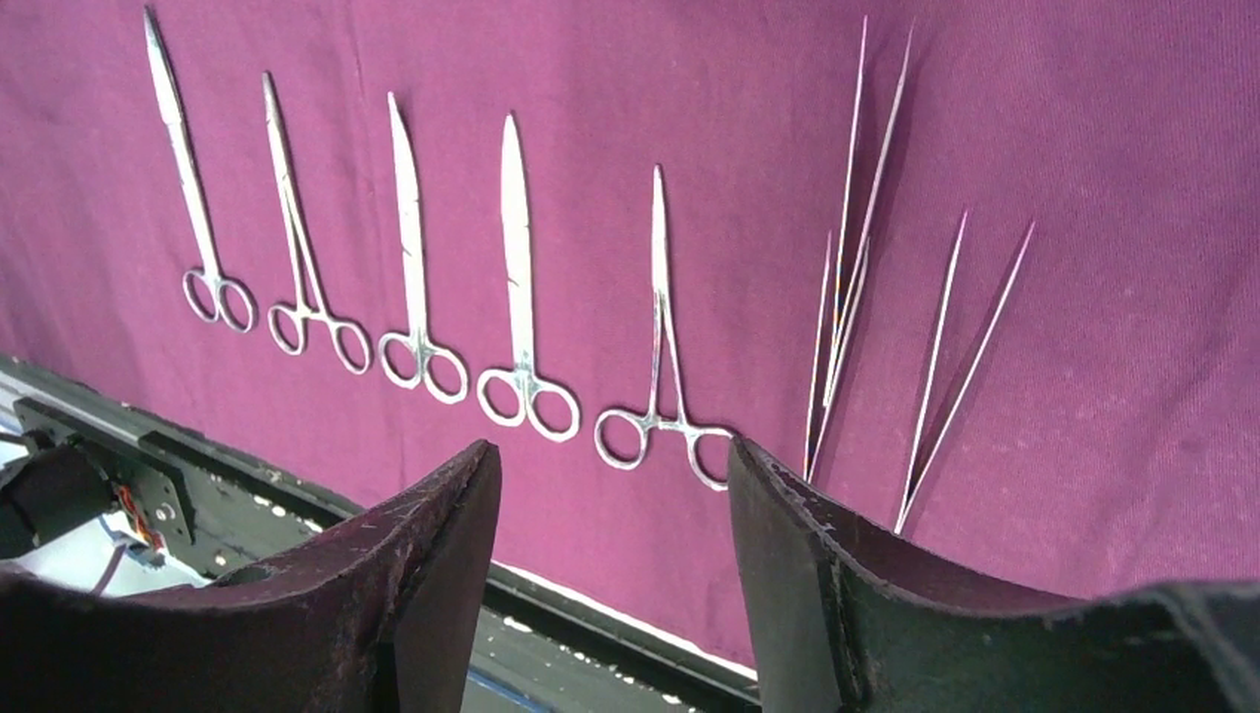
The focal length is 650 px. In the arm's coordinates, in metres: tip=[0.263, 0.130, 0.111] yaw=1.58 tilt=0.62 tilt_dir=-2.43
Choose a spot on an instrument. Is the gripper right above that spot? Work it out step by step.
Instrument: at (645, 422)
Where the gripper would land: (731, 322)
Error right in the image ~ -0.032 m
Error up in the image ~ -0.049 m
Image right, in the arm's axes = (cos(yaw), sin(yaw)) = (cos(1.58), sin(1.58)) = (-0.009, 1.000)
Image up, in the arm's axes = (-sin(yaw), cos(yaw)) = (-1.000, -0.009)
Move = error right * image right + error up * image up = -0.032 * (-0.009, 1.000) + (-0.049) * (-1.000, -0.009) = (0.049, -0.032) m
Goal = tip + move = (0.263, 0.130) + (0.049, -0.032) = (0.312, 0.098) m
Length of the move = sqrt(0.049**2 + (-0.032)**2) = 0.059 m
Lined up (within 0.02 m)? 0.059 >= 0.02, so no
